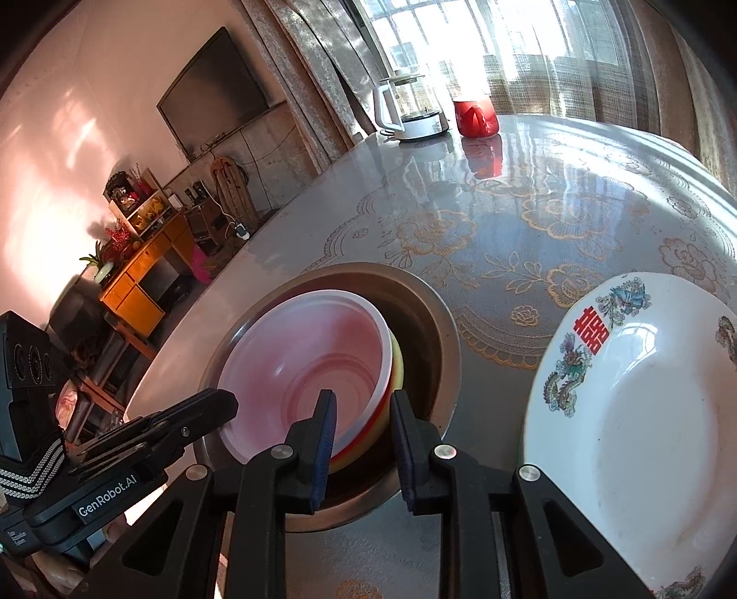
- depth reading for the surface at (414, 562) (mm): 108
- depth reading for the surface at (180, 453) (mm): 108
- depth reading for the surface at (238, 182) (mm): 1563
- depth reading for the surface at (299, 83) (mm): 842
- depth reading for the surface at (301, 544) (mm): 133
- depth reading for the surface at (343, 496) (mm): 105
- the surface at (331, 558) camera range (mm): 122
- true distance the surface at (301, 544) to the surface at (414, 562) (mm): 71
